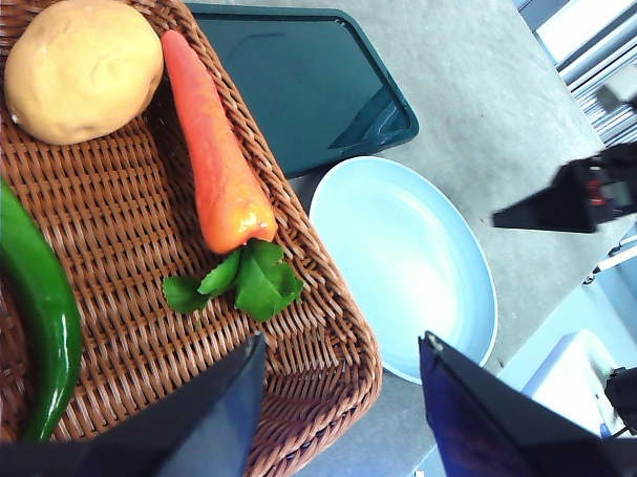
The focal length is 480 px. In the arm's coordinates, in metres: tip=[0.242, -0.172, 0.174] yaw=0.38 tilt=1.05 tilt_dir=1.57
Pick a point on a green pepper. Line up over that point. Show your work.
Green pepper: pixel (32, 267)
Where the gripper would land: (175, 449)
Gap right in the picture ≈ -0.087 m
Gap up in the picture ≈ 0.062 m
Picture right, in the arm's axes = (cos(yaw), sin(yaw)) = (cos(0.38), sin(0.38)) = (0.929, 0.371)
Picture up, in the arm's axes = (-sin(yaw), cos(yaw)) = (-0.371, 0.929)
Move = gap right × picture right + gap up × picture up = -0.087 × (0.929, 0.371) + 0.062 × (-0.371, 0.929) = (-0.104, 0.025) m
Target = tip + move = (0.242, -0.172) + (-0.104, 0.025) = (0.138, -0.147) m
Length of the move = √((-0.104)² + 0.025²) = 0.107 m
Lined up before moving (within 0.02 m)? 0.107 ≥ 0.02, so no
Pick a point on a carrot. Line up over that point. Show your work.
Carrot: pixel (234, 209)
Where the gripper would land: (175, 449)
Gap right in the picture ≈ -0.009 m (measured in the arm's xy plane; from this camera angle, the point appears right of the landing spot)
Gap up in the picture ≈ 0.109 m
Picture right, in the arm's axes = (cos(yaw), sin(yaw)) = (cos(0.38), sin(0.38)) = (0.929, 0.371)
Picture up, in the arm's axes = (-sin(yaw), cos(yaw)) = (-0.371, 0.929)
Move = gap right × picture right + gap up × picture up = -0.009 × (0.929, 0.371) + 0.109 × (-0.371, 0.929) = (-0.049, 0.098) m
Target = tip + move = (0.242, -0.172) + (-0.049, 0.098) = (0.193, -0.074) m
Length of the move = √((-0.049)² + 0.098²) = 0.110 m
Lined up before moving (within 0.02 m)? 0.110 ≥ 0.02, so no
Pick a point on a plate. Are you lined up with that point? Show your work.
Plate: pixel (409, 257)
Where the gripper would land: (175, 449)
Gap right in the picture ≈ 0.173 m
Gap up in the picture ≈ 0.177 m
Picture right, in the arm's axes = (cos(yaw), sin(yaw)) = (cos(0.38), sin(0.38)) = (0.929, 0.371)
Picture up, in the arm's axes = (-sin(yaw), cos(yaw)) = (-0.371, 0.929)
Move = gap right × picture right + gap up × picture up = 0.173 × (0.929, 0.371) + 0.177 × (-0.371, 0.929) = (0.095, 0.229) m
Target = tip + move = (0.242, -0.172) + (0.095, 0.229) = (0.337, 0.057) m
Length of the move = √(0.095² + 0.229²) = 0.248 m
Lined up (within 0.02 m)? 0.248 ≥ 0.02, so no
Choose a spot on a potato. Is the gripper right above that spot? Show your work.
Potato: pixel (85, 65)
Where the gripper would land: (175, 449)
Gap right in the picture ≈ -0.096 m
Gap up in the picture ≈ 0.160 m
Picture right, in the arm's axes = (cos(yaw), sin(yaw)) = (cos(0.38), sin(0.38)) = (0.929, 0.371)
Picture up, in the arm's axes = (-sin(yaw), cos(yaw)) = (-0.371, 0.929)
Move = gap right × picture right + gap up × picture up = -0.096 × (0.929, 0.371) + 0.160 × (-0.371, 0.929) = (-0.149, 0.113) m
Target = tip + move = (0.242, -0.172) + (-0.149, 0.113) = (0.093, -0.059) m
Length of the move = √((-0.149)² + 0.113²) = 0.187 m
Lined up (within 0.02 m)? 0.187 ≥ 0.02, so no
